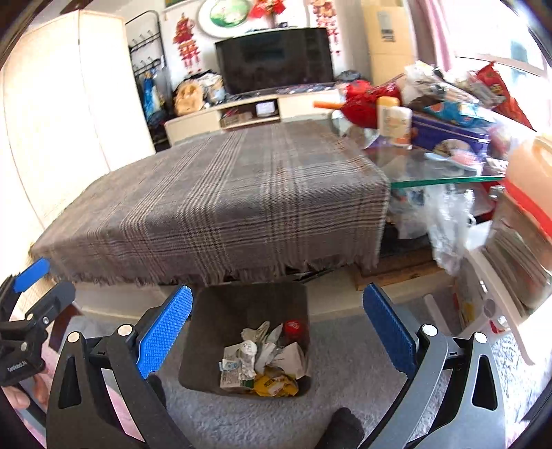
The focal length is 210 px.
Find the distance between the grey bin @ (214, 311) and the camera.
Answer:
34.9 cm.
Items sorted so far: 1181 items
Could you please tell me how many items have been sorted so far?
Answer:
1181 items
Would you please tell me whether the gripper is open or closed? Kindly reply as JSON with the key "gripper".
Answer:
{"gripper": "open"}
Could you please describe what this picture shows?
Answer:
The picture shows a cluttered indoor room seen from above a gripper with blue-padded fingers, with a large cloth-covered surface, a bin of rubbish on the floor, a glass table piled with items and a television at the back.
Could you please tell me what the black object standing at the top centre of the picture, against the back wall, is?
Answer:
It is a television.
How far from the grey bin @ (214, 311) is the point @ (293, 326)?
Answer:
15.7 cm.
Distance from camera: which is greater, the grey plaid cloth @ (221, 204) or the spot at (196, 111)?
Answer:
The spot at (196, 111).
